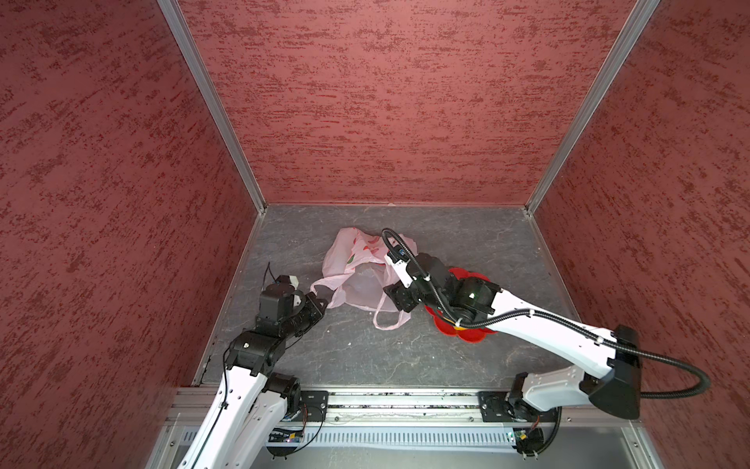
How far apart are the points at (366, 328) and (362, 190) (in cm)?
57.8
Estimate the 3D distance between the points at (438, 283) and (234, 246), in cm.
85.8
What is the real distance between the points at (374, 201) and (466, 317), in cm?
84.5
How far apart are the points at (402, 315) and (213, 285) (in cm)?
64.1
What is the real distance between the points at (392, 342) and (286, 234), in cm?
59.8
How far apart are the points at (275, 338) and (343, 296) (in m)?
0.297
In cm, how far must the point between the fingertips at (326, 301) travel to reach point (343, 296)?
6.2
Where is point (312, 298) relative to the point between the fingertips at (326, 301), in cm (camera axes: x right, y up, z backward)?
-1.3, 3.2, 10.0
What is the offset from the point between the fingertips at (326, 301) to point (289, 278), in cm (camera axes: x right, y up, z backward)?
-8.4, 7.1, 5.2
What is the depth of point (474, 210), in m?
1.228
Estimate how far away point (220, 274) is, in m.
0.981
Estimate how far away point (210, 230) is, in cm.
91.4
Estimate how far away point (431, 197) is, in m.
1.241
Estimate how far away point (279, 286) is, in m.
0.599
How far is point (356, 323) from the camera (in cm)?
90.8
